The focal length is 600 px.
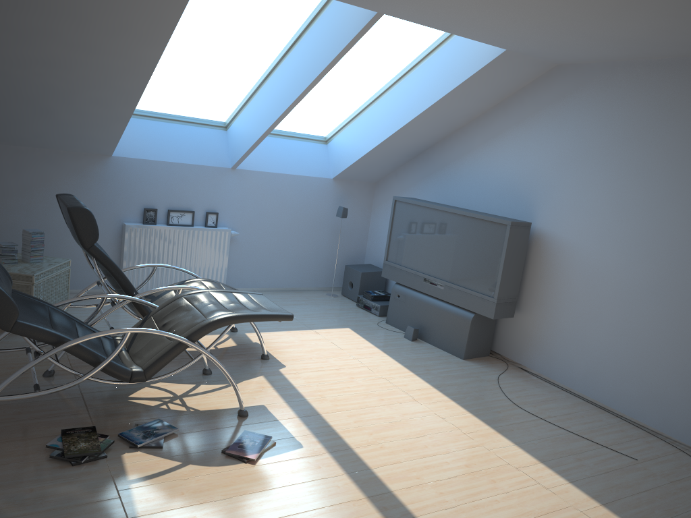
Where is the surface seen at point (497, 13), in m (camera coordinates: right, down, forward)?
(1.04, -1.68, 4.10)

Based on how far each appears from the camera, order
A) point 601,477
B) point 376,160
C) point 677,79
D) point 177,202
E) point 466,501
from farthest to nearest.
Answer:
point 376,160
point 177,202
point 677,79
point 601,477
point 466,501

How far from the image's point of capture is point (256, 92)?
6429 millimetres

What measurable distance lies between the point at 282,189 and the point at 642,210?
13.5 ft

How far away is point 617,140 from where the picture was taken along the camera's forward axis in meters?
5.10

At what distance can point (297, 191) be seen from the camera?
7549 mm

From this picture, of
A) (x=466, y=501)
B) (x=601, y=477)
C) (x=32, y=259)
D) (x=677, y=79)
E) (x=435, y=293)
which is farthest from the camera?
(x=435, y=293)

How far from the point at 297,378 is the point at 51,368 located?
1.85 meters

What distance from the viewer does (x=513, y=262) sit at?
5708 mm

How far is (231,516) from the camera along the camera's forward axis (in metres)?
3.03

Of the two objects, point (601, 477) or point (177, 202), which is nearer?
point (601, 477)

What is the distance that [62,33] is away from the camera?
431cm

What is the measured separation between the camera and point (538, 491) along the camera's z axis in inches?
145

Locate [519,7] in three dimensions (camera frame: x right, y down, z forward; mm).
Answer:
(1130, -1629, 3878)

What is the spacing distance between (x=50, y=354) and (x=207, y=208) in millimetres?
3771

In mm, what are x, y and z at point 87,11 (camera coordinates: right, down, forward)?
(-1778, -1703, 4122)

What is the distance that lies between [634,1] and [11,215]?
569cm

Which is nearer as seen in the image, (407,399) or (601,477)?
(601,477)

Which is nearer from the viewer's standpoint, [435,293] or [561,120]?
[561,120]

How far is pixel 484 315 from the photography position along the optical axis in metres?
5.80

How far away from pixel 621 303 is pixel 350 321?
9.45 ft

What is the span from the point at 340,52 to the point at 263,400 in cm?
288

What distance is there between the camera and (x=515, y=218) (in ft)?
19.8
